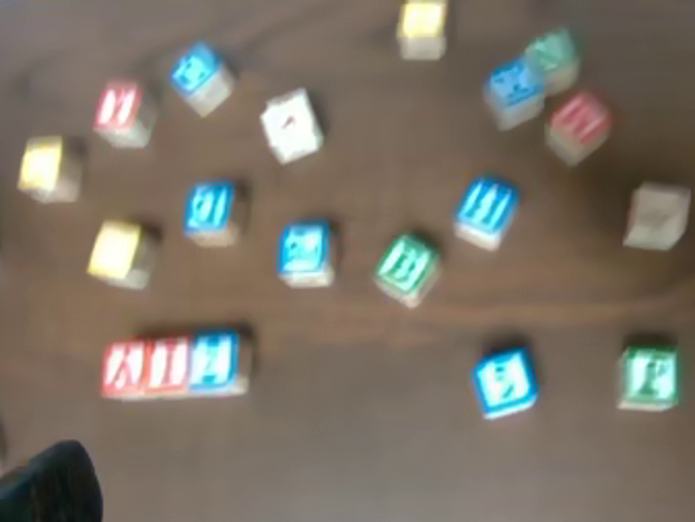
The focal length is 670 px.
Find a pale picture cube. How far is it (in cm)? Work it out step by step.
Location: (660, 203)
Endpoints: (654, 247), (662, 186)
Size in pixels = √((662 - 654)² + (247 - 186)²) = 62 px
Real size ≈ 4.0 cm
Distance = focal length · real size / size in pixels = 670 · 4.0 / 62 = 43.2 cm
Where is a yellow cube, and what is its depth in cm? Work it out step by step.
Location: (124, 246)
Endpoints: (115, 284), (130, 224)
Size in pixels = √((130 - 115)² + (284 - 224)²) = 62 px
Real size ≈ 4.3 cm
Distance = focal length · real size / size in pixels = 670 · 4.3 / 62 = 46.5 cm
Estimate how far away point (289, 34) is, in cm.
55.0
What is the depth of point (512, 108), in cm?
47.1
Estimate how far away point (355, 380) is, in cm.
44.2
